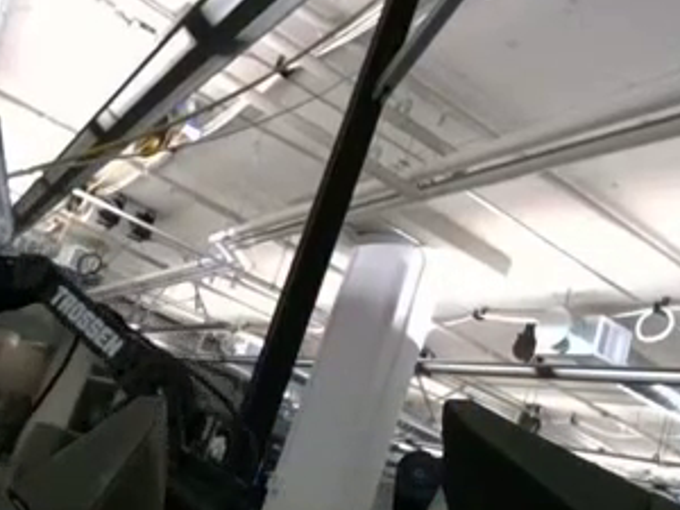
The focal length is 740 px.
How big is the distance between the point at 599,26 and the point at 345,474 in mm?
1526

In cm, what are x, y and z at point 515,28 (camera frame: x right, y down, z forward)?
(45.3, -59.4, 205.3)

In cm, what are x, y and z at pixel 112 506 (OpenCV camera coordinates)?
(-2.3, 2.5, 7.0)

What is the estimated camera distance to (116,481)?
0.242 ft

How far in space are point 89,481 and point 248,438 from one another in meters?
0.58

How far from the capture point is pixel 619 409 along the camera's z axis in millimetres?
3594

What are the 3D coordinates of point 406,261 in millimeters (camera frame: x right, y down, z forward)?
(225, 27, 2638)

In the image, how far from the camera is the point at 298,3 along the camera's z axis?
4.477 feet

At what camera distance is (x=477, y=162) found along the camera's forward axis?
229.5cm

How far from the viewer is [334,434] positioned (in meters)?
2.52

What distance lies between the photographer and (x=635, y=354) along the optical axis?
3.13 metres

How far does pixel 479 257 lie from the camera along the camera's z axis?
2.90 metres

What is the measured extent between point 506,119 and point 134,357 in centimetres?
186.3

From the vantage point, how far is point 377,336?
258.4cm

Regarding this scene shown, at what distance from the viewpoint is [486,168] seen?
7.497ft

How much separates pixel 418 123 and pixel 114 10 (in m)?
1.01

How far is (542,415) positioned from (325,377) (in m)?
1.46

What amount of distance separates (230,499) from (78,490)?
61.8 centimetres
